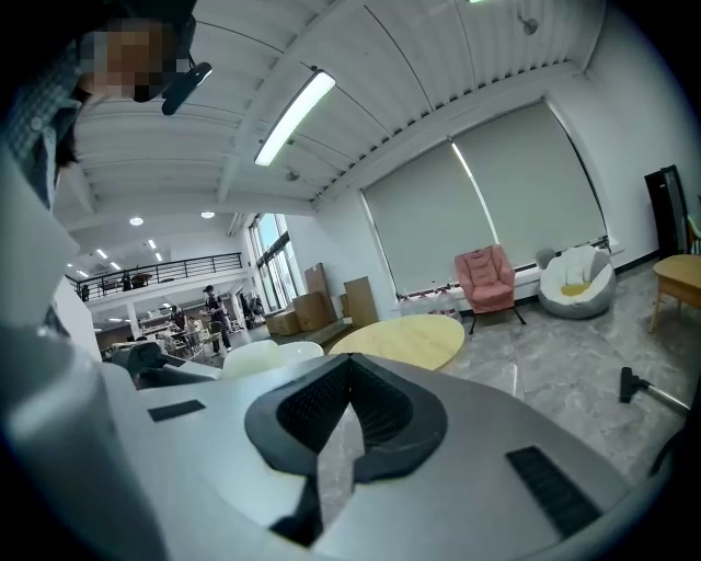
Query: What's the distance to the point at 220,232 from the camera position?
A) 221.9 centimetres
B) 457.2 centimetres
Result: B
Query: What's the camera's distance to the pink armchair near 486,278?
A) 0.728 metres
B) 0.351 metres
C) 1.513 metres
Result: C
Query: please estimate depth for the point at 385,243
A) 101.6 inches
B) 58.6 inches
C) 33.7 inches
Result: A
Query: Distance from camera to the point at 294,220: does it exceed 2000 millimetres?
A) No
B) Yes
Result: B
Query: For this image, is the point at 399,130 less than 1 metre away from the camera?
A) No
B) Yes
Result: A
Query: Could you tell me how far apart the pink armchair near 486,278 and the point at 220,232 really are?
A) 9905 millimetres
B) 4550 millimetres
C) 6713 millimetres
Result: C
